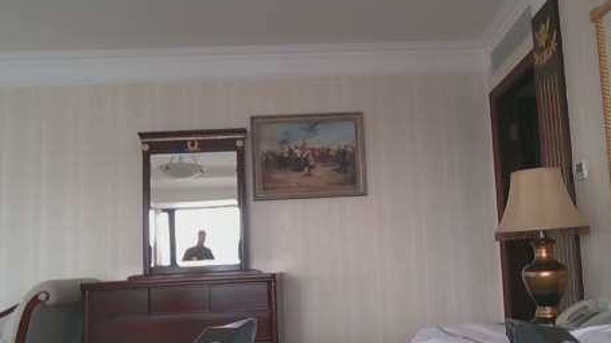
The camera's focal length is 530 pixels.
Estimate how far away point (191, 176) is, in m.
3.664
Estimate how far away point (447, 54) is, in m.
3.922
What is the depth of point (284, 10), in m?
3.272
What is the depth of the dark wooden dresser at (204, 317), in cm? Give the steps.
Actual size ~ 112.9 cm
Edge pixels: (85, 317), (276, 317)
Apparent size = 276 - 85 = 191 px
Distance from the camera = focal length * actual size / apparent size = 530 * 112.9 / 191 = 313.3 cm
